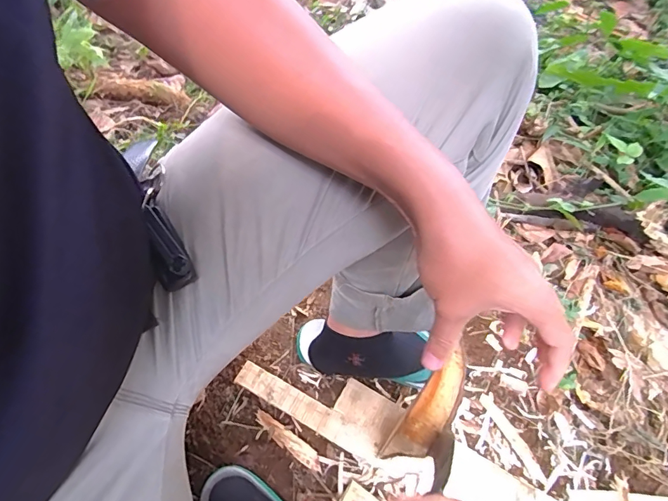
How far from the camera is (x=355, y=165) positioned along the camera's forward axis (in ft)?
0.95

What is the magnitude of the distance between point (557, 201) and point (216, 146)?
770mm

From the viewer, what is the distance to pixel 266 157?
0.34 m

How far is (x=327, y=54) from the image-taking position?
278mm

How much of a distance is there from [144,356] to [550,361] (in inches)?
12.17

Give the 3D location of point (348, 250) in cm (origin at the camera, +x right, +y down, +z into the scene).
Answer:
(1.3, 0.0, 38.3)

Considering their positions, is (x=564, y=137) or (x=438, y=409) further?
(x=564, y=137)

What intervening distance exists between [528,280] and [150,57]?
1.23m

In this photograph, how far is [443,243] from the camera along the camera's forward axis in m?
0.27

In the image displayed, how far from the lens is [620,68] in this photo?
125.2cm

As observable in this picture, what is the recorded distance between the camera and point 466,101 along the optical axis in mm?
320

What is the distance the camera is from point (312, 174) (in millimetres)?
341

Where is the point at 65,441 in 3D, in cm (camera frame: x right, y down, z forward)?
(-17.6, 12.5, 28.6)

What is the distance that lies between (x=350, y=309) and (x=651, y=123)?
988mm

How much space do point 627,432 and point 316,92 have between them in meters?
0.74

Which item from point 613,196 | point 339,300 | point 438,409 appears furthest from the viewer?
point 613,196

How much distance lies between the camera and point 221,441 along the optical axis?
61.8cm

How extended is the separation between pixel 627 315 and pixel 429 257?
0.72 meters

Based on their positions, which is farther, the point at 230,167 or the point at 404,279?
the point at 404,279

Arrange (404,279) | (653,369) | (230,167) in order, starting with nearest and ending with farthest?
(230,167)
(404,279)
(653,369)

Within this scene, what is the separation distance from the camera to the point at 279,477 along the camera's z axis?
0.61 meters

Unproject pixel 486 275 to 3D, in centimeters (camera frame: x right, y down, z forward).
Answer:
(9.5, 1.6, 27.3)

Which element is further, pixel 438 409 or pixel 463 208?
pixel 438 409
